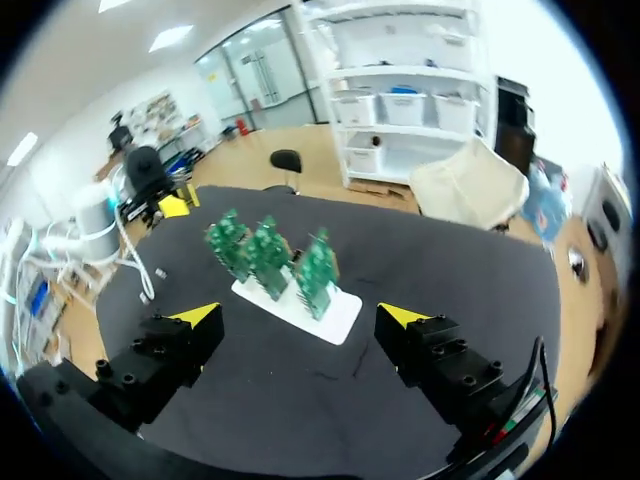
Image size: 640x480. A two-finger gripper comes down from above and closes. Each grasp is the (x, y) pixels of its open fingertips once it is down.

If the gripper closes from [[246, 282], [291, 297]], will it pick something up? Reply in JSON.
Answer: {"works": false, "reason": "misses"}

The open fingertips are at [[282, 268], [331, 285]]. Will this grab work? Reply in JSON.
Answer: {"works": true}

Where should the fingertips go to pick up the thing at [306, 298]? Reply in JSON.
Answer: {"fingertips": [[295, 299], [333, 240]]}

